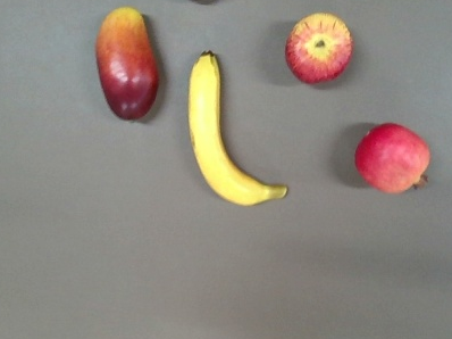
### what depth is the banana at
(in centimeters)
The camera is 53.0 cm from the banana.

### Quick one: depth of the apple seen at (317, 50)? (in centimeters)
That's 45.3 cm.

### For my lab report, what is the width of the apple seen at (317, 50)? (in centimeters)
About 6.9 cm, judging by the image.

